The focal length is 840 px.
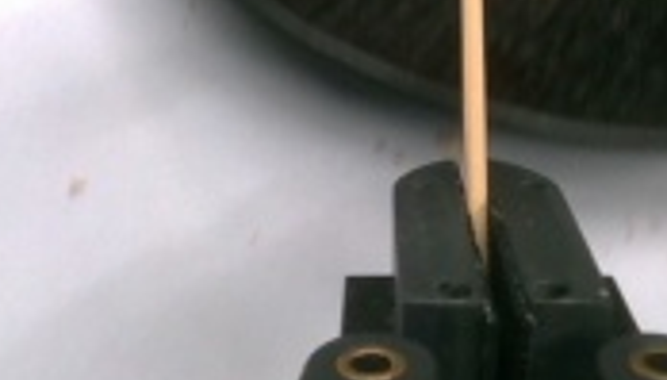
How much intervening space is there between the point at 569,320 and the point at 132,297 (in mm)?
92

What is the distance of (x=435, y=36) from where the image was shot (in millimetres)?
160

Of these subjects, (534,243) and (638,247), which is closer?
(534,243)

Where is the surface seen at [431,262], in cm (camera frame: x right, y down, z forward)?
(1.0, 0.7, 8.0)

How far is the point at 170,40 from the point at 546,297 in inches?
4.85

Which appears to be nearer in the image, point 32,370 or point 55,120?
point 32,370

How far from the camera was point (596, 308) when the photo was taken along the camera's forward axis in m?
0.07

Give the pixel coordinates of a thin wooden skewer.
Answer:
(465, 51)

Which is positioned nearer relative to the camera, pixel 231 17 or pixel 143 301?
pixel 143 301

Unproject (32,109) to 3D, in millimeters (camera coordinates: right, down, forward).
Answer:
(-58, -16, 164)

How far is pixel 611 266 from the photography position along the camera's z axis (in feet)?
0.51

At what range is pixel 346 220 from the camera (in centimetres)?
15.7

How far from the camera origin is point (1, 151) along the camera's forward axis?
0.520 ft

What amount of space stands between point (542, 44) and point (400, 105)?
0.103ft

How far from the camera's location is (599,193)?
0.17 metres

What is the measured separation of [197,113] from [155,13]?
28 mm

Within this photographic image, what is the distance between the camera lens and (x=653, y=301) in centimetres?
15.3

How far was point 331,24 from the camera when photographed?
0.15 metres
